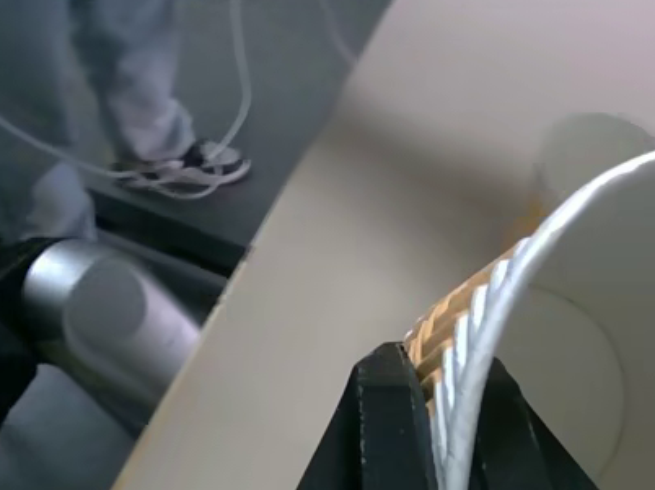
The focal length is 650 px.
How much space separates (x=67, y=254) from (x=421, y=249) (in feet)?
0.789

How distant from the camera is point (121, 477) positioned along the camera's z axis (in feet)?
0.929

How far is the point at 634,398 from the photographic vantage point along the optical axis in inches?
5.11

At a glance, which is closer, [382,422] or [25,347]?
[382,422]

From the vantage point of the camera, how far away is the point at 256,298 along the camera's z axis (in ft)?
1.123

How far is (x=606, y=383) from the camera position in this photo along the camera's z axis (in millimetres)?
131

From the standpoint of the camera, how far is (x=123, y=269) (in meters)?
0.453

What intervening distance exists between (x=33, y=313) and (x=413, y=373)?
404 millimetres

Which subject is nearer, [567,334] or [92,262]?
[567,334]

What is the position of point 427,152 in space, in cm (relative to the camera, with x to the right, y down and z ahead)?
(6.3, -5.8, 41.2)

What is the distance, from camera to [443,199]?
1.280 feet

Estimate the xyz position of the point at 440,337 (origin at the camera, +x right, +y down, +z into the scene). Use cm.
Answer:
(1.4, 1.1, 7.8)

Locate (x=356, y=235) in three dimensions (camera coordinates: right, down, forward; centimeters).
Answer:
(1.6, -0.5, 37.0)

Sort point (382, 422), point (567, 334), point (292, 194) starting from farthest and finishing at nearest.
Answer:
point (292, 194) → point (567, 334) → point (382, 422)

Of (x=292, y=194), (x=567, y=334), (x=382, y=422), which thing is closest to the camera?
(x=382, y=422)

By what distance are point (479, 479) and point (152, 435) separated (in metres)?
0.261

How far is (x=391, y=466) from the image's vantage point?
61 mm

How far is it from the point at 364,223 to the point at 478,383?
0.312 meters

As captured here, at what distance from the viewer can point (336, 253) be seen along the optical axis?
1.190 ft

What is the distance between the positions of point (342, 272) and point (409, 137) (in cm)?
11.3

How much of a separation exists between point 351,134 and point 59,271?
21.1cm

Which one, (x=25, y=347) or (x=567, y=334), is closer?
(x=567, y=334)

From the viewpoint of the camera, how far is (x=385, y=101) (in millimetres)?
435
